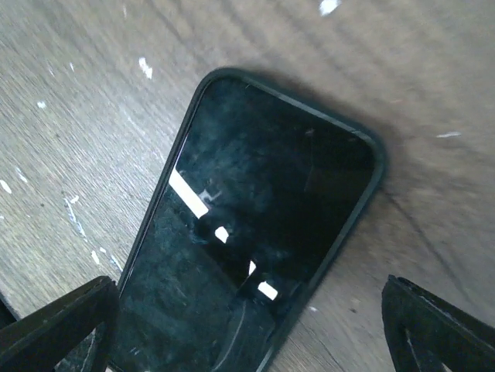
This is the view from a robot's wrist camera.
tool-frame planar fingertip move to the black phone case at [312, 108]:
2.2 cm right / 5.1 cm up
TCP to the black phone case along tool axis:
3.8 cm
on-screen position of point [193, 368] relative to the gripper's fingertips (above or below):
below
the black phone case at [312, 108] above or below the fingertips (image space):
above
